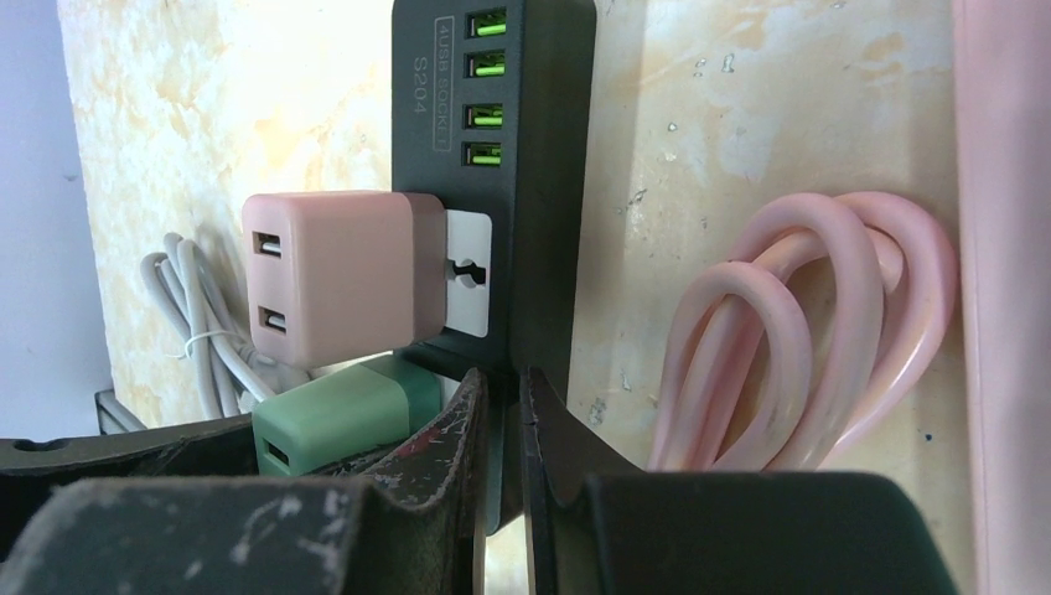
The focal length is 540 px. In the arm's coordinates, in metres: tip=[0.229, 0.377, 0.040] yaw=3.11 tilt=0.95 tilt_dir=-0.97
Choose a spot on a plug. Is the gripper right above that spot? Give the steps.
Plug: pixel (348, 272)
Going straight down, the gripper lands at: (511, 375)
Error right in the image ~ -0.015 m
Error up in the image ~ 0.031 m
Image right, in the arm's axes = (cos(yaw), sin(yaw)) = (cos(3.11), sin(3.11)) = (-1.000, 0.032)
Image up, in the arm's axes = (-sin(yaw), cos(yaw)) = (-0.032, -1.000)
Move = error right * image right + error up * image up = -0.015 * (-1.000, 0.032) + 0.031 * (-0.032, -1.000) = (0.014, -0.031) m
New position = tip + move = (0.229, 0.377) + (0.014, -0.031) = (0.243, 0.346) m
Length of the move = sqrt(0.014**2 + (-0.031)**2) = 0.034 m
Lined up (within 0.02 m)? 0.034 >= 0.02, so no
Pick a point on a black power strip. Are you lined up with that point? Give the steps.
Black power strip: pixel (493, 56)
Going straight down, the gripper lands at: (511, 375)
Error right in the image ~ -0.001 m
Error up in the image ~ 0.083 m
Image right, in the arm's axes = (cos(yaw), sin(yaw)) = (cos(3.11), sin(3.11)) = (-1.000, 0.032)
Image up, in the arm's axes = (-sin(yaw), cos(yaw)) = (-0.032, -1.000)
Move = error right * image right + error up * image up = -0.001 * (-1.000, 0.032) + 0.083 * (-0.032, -1.000) = (-0.002, -0.083) m
New position = tip + move = (0.229, 0.377) + (-0.002, -0.083) = (0.227, 0.294) m
Length of the move = sqrt((-0.002)**2 + (-0.083)**2) = 0.083 m
Lined up (within 0.02 m)? 0.083 >= 0.02, so no
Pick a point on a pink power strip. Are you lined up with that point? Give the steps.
Pink power strip: pixel (1002, 27)
Going straight down, the gripper lands at: (511, 375)
Error right in the image ~ 0.096 m
Error up in the image ~ 0.071 m
Image right, in the arm's axes = (cos(yaw), sin(yaw)) = (cos(3.11), sin(3.11)) = (-1.000, 0.032)
Image up, in the arm's axes = (-sin(yaw), cos(yaw)) = (-0.032, -1.000)
Move = error right * image right + error up * image up = 0.096 * (-1.000, 0.032) + 0.071 * (-0.032, -1.000) = (-0.098, -0.068) m
New position = tip + move = (0.229, 0.377) + (-0.098, -0.068) = (0.131, 0.309) m
Length of the move = sqrt((-0.098)**2 + (-0.068)**2) = 0.119 m
Lined up (within 0.02 m)? 0.119 >= 0.02, so no
